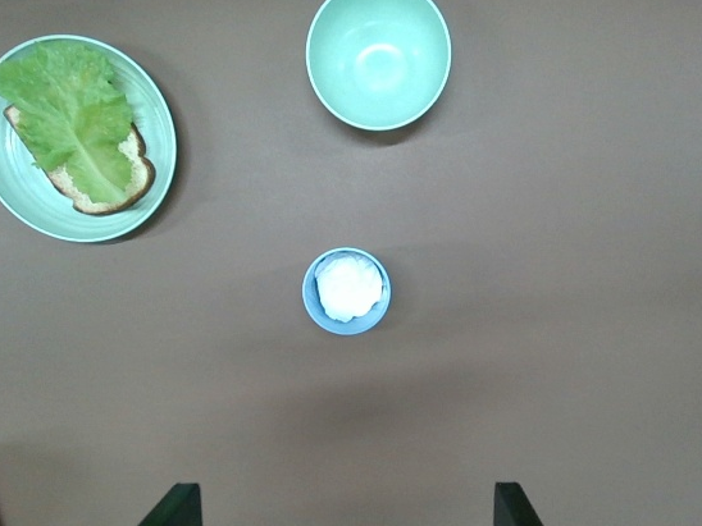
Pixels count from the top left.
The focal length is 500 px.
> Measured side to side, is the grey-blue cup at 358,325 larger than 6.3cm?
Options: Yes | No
Yes
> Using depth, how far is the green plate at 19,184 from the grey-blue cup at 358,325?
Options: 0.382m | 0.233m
0.382m
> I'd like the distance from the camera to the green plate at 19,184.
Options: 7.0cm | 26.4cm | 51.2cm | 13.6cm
51.2cm
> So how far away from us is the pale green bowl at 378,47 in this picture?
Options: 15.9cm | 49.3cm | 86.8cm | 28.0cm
49.3cm
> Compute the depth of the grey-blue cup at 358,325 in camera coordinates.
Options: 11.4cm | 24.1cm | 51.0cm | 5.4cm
51.0cm
